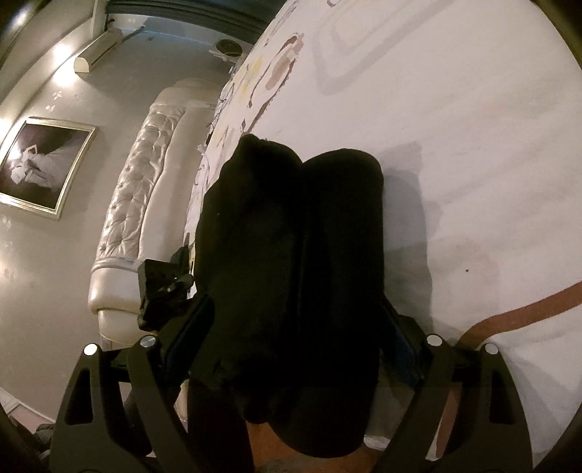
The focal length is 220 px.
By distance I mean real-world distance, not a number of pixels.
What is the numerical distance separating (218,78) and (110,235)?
193.0 cm

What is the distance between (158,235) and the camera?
3.582 ft

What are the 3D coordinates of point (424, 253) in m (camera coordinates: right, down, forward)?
(0.062, 0.009, 0.091)

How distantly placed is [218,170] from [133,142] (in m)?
1.377

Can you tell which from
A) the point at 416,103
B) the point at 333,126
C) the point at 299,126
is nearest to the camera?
the point at 416,103

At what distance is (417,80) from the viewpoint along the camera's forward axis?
0.332 ft

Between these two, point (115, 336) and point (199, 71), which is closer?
point (115, 336)

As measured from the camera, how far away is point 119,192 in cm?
109.9

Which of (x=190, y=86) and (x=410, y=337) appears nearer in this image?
(x=410, y=337)

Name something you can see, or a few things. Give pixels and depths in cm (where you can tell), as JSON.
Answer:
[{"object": "tufted white headboard", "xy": [145, 189], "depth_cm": 115.7}, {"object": "pants", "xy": [291, 237]}]

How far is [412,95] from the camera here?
10.5cm

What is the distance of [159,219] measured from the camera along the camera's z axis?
3.680 ft

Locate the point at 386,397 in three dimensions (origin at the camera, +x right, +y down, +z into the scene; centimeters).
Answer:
(4.8, 8.3, 8.3)

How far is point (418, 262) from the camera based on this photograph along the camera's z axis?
0.093 meters

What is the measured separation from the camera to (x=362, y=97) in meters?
0.147

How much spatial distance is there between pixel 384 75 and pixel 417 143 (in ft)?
0.248

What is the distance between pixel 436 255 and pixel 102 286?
137.2 centimetres

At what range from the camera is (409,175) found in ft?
0.343
